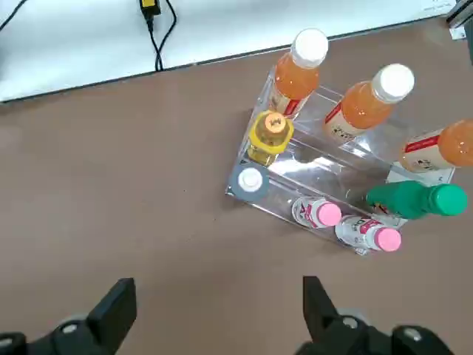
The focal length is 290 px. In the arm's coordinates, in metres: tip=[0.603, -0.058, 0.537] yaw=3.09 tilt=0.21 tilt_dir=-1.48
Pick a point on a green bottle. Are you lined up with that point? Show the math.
Green bottle: at (409, 200)
Going straight down, the gripper lands at: (241, 222)
Offset right in the image ≈ 0.272 m
Offset up in the image ≈ 0.045 m
Image right, in the arm's axes = (cos(yaw), sin(yaw)) = (cos(3.09), sin(3.09)) = (-0.999, 0.052)
Image up, in the arm's axes = (-sin(yaw), cos(yaw)) = (-0.052, -0.999)
Move = offset right * image right + offset up * image up = 0.272 * (-0.999, 0.052) + 0.045 * (-0.052, -0.999) = (-0.274, -0.031) m
Goal = tip + move = (0.603, -0.058) + (-0.274, -0.031) = (0.329, -0.089) m
Distance to move = sqrt((-0.274)^2 + (-0.031)^2) = 0.276 m
Lined up (within 0.02 m)? 0.276 >= 0.02, so no
